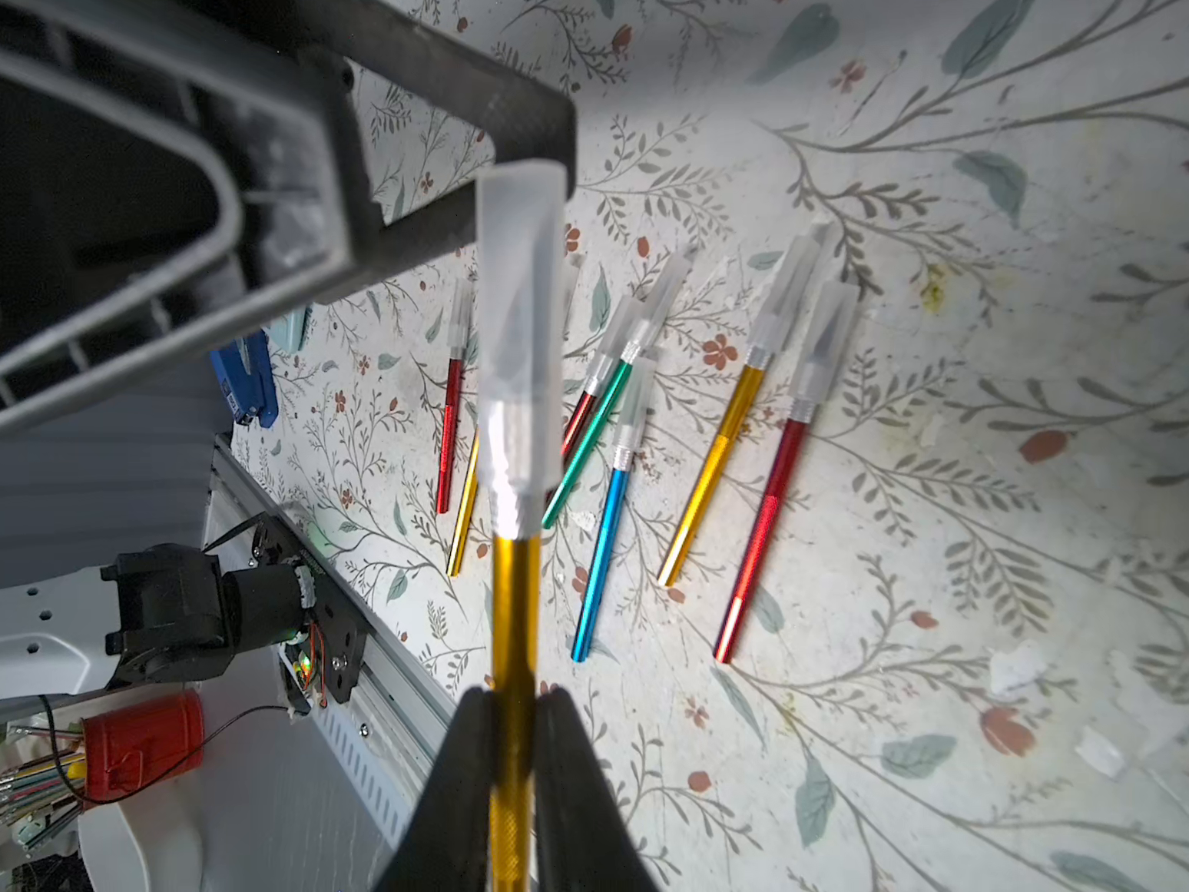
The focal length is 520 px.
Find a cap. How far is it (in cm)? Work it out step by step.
Position in the image: (517, 397)
Edge pixels: (479, 348), (561, 349)
Size in the image = sqrt((561 - 479)**2 + (349 - 348)**2) = 82 px
Real size ~ 1.1 cm
Depth = focal length * real size / size in the image = 520 * 1.1 / 82 = 7.0 cm
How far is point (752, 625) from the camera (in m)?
0.204
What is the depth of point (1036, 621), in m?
0.150
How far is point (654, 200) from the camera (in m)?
0.241
